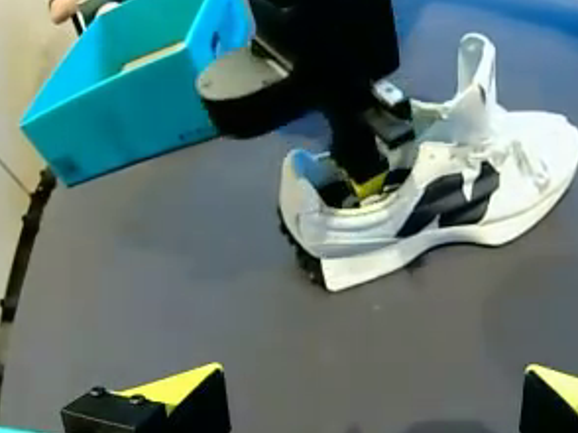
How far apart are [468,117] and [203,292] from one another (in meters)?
0.292

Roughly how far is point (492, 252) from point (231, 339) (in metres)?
0.247

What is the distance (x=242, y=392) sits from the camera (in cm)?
33.2

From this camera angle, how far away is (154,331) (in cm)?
39.8

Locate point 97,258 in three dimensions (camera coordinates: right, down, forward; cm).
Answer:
(-24.8, 5.2, 49.1)

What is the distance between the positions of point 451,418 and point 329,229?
0.171 m

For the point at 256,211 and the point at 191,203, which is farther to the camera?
the point at 191,203

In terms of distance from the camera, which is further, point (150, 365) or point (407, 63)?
point (407, 63)

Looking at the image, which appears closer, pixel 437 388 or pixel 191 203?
pixel 437 388

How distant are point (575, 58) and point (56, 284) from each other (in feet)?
2.554

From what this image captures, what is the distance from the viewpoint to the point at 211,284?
16.14 inches

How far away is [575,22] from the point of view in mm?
509

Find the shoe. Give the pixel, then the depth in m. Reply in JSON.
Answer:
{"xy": [470, 180], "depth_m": 0.303}

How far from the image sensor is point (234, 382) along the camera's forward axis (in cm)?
33.9

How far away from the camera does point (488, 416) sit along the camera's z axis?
25.5 centimetres

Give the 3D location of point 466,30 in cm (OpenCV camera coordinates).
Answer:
(26.5, -29.4, 55.8)

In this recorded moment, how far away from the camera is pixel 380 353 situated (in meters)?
0.315

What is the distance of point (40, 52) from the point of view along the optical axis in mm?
2090
